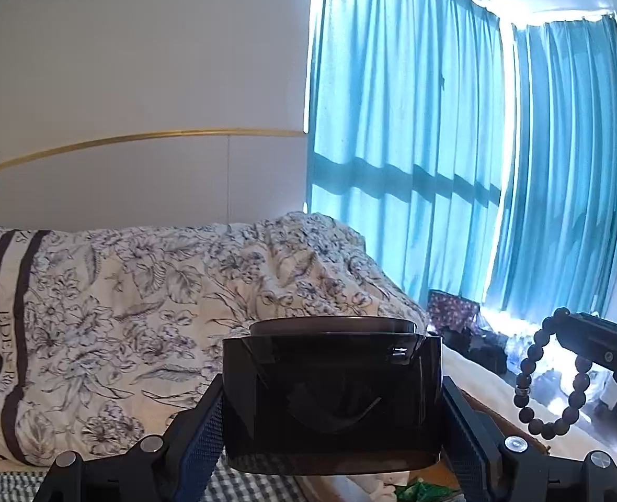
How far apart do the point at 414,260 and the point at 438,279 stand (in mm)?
354

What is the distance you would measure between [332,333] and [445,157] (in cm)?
193.0

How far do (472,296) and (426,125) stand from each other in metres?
1.298

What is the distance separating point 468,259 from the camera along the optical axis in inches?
80.06

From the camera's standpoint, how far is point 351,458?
0.079 meters

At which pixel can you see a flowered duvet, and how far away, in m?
(136, 314), 0.636 m

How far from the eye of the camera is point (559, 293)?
5.552 feet

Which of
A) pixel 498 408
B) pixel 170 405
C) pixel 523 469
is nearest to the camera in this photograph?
pixel 523 469

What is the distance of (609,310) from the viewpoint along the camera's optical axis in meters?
1.326

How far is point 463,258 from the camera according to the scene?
6.625 ft

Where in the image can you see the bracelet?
(551,371)

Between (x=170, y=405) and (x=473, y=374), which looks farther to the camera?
(x=473, y=374)

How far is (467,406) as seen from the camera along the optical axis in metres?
0.083

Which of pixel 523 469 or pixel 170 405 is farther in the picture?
pixel 170 405

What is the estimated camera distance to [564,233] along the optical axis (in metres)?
1.656

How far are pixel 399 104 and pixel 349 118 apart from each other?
318 millimetres

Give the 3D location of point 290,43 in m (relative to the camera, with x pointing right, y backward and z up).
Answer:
(-0.092, -1.173, 0.890)

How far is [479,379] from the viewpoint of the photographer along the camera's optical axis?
595mm

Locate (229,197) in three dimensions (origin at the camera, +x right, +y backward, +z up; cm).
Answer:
(-30.8, -123.3, 21.3)
